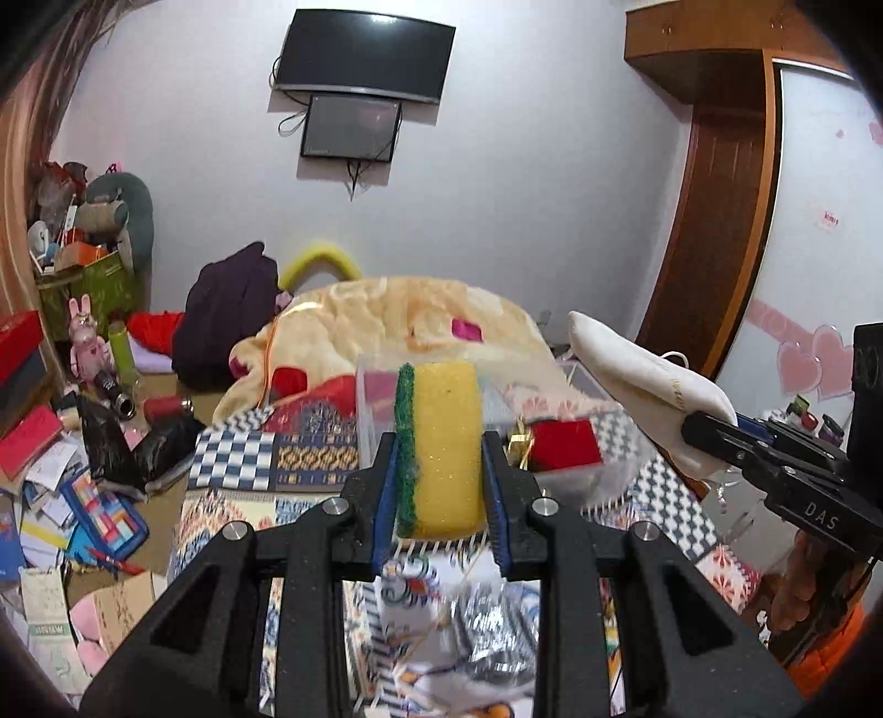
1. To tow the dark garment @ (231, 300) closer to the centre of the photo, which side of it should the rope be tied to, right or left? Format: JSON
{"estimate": "right"}
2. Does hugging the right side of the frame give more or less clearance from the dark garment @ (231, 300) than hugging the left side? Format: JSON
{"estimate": "more"}
